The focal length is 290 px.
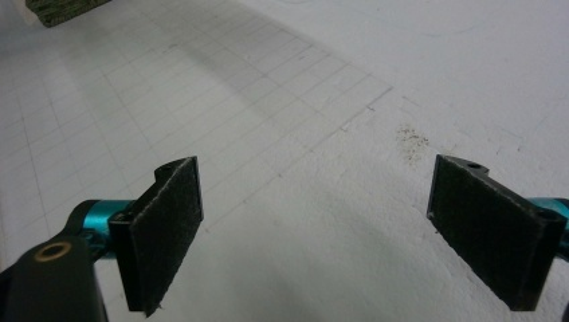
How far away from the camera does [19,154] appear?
0.692 feet

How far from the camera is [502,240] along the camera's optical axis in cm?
6.8

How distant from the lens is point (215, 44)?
256mm

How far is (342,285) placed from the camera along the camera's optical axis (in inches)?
4.82

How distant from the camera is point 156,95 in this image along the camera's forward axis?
0.740 feet

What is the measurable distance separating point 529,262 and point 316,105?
144mm

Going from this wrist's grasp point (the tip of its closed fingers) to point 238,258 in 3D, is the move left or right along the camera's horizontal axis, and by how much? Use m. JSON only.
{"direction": "left", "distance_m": 0.030}

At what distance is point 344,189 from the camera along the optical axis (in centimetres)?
14.9

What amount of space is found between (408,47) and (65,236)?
0.735 feet

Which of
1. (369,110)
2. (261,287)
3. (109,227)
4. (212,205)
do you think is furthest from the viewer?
(369,110)

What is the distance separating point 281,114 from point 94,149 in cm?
13.1

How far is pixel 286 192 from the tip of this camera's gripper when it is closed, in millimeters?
44

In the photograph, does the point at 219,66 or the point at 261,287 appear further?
the point at 219,66

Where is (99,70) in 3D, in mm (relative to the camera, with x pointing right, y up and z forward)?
(-168, 83, 265)

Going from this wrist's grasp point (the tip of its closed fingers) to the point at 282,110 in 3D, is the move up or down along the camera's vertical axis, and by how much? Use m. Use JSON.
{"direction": "up", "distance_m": 0.039}

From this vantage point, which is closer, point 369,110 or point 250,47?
point 369,110

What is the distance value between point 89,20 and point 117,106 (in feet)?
0.63

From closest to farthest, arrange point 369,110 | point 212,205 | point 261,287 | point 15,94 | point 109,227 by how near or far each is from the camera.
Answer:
point 109,227
point 261,287
point 212,205
point 369,110
point 15,94

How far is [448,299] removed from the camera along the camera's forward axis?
0.11 metres

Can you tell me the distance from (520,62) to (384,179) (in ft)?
0.41

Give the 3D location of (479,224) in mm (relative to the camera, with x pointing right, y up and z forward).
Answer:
(51, -17, 76)

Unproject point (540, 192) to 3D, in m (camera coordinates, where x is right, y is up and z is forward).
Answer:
(0.116, -0.015, 0.132)

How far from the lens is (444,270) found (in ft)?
0.39

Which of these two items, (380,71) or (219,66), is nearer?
(380,71)

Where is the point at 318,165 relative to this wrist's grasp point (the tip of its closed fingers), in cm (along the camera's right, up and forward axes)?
(1.0, 0.4, 4.9)

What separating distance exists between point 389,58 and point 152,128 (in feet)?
0.57

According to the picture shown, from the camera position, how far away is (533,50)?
18.7 cm
